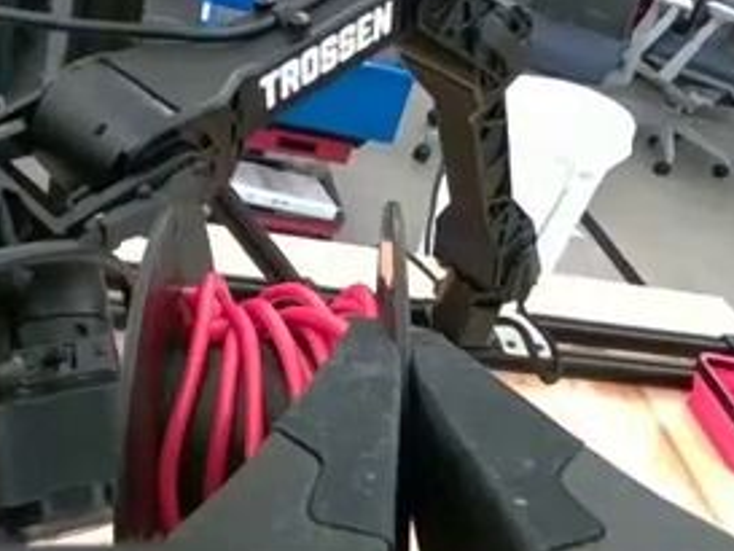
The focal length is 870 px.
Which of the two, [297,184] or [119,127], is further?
[297,184]

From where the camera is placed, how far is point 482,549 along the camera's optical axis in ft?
0.236

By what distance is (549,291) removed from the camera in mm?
966

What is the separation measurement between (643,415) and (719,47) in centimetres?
332.0

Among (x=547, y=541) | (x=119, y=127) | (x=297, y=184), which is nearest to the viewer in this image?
(x=547, y=541)

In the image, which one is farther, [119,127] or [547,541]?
[119,127]

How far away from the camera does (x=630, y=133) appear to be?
2.045 meters

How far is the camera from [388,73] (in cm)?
214.4

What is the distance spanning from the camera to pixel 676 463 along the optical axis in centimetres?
78.7

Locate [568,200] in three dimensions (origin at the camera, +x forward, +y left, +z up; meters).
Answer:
(2.085, -0.474, 0.182)

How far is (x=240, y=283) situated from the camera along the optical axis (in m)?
0.797

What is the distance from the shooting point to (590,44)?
9.717ft

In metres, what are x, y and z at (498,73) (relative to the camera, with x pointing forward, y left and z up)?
(0.577, -0.087, 0.135)

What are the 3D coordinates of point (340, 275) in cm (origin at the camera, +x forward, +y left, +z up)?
(87.7, 2.9, 0.1)

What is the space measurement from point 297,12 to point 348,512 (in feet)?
1.243

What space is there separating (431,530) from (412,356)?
1.8cm

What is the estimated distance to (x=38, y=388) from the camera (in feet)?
1.035

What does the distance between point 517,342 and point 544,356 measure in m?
0.027

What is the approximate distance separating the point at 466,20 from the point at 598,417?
0.430m

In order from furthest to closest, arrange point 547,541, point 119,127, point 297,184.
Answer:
point 297,184 > point 119,127 > point 547,541

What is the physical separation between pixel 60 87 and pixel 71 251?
0.078m

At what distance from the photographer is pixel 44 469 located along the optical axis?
1.033ft
